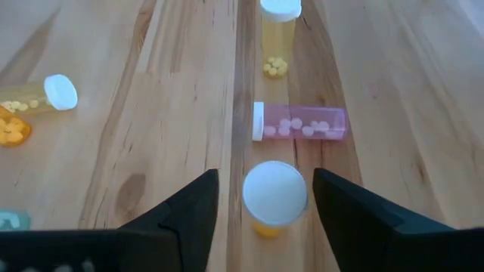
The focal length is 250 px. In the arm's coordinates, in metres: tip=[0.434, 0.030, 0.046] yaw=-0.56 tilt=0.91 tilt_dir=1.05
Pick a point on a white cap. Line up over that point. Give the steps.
White cap: at (274, 190)
Going straight down, the gripper lands at: (270, 177)
Error right in the image ≈ 0.001 m
Error up in the image ≈ -0.009 m
Image right, in the arm's axes = (cos(yaw), sin(yaw)) = (cos(-0.56), sin(-0.56)) = (0.847, -0.531)
Image up, in the arm's axes = (-sin(yaw), cos(yaw)) = (0.531, 0.847)
Move = error right × image right + error up × image up = 0.001 × (0.847, -0.531) + (-0.009) × (0.531, 0.847) = (-0.004, -0.008) m
Goal = tip + move = (0.434, 0.030) + (-0.004, -0.008) = (0.430, 0.022) m
Distance to move = √((-0.004)² + (-0.008)²) = 0.009 m
Lined up before moving (within 0.02 m)? 0.009 < 0.02, so yes
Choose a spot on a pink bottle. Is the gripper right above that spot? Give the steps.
Pink bottle: at (283, 121)
Going straight down, the gripper lands at: (270, 177)
Error right in the image ≈ 0.014 m
Error up in the image ≈ 0.061 m
Image right, in the arm's axes = (cos(yaw), sin(yaw)) = (cos(-0.56), sin(-0.56)) = (0.847, -0.531)
Image up, in the arm's axes = (-sin(yaw), cos(yaw)) = (0.531, 0.847)
Move = error right × image right + error up × image up = 0.014 × (0.847, -0.531) + 0.061 × (0.531, 0.847) = (0.044, 0.044) m
Goal = tip + move = (0.434, 0.030) + (0.044, 0.044) = (0.478, 0.074) m
Distance to move = √(0.044² + 0.044²) = 0.062 m
Lined up (within 0.02 m)? 0.062 ≥ 0.02, so no
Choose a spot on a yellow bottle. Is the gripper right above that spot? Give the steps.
Yellow bottle: at (49, 94)
Going straight down, the gripper lands at: (270, 177)
Error right in the image ≈ -0.156 m
Error up in the image ≈ 0.076 m
Image right, in the arm's axes = (cos(yaw), sin(yaw)) = (cos(-0.56), sin(-0.56)) = (0.847, -0.531)
Image up, in the arm's axes = (-sin(yaw), cos(yaw)) = (0.531, 0.847)
Move = error right × image right + error up × image up = -0.156 × (0.847, -0.531) + 0.076 × (0.531, 0.847) = (-0.092, 0.147) m
Goal = tip + move = (0.434, 0.030) + (-0.092, 0.147) = (0.342, 0.177) m
Distance to move = √((-0.092)² + 0.147²) = 0.173 m
Lined up (within 0.02 m)? 0.173 ≥ 0.02, so no
